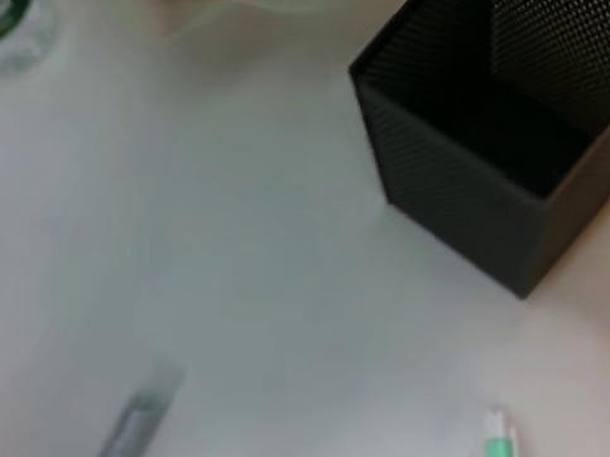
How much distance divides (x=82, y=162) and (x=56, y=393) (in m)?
0.11

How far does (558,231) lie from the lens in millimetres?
261

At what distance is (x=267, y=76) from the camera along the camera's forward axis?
373mm

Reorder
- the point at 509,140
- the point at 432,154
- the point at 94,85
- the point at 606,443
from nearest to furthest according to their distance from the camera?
the point at 432,154
the point at 606,443
the point at 509,140
the point at 94,85

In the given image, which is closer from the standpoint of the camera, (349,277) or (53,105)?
(349,277)

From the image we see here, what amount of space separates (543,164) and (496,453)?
0.390 ft

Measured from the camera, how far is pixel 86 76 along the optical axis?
39.7 cm

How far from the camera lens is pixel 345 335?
1.041 feet

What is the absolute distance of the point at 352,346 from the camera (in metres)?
0.32

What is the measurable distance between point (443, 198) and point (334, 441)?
0.11m

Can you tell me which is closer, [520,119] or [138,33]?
[520,119]

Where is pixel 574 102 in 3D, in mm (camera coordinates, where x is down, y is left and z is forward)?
(-50, -106, 310)

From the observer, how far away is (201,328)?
0.33 metres

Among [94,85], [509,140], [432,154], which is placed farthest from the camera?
[94,85]

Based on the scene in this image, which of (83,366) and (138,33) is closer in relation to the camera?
(83,366)

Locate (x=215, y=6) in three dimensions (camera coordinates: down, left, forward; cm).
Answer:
(-11.3, 4.6, 39.2)

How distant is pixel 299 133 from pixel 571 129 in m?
0.12

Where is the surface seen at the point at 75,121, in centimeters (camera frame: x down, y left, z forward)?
(-5.4, 11.7, 38.8)

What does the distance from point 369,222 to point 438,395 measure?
0.260ft

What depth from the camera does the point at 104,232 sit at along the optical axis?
0.36 meters

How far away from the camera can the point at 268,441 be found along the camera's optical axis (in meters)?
0.31

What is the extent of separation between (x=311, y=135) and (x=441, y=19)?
0.338 ft

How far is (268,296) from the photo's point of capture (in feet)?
1.09
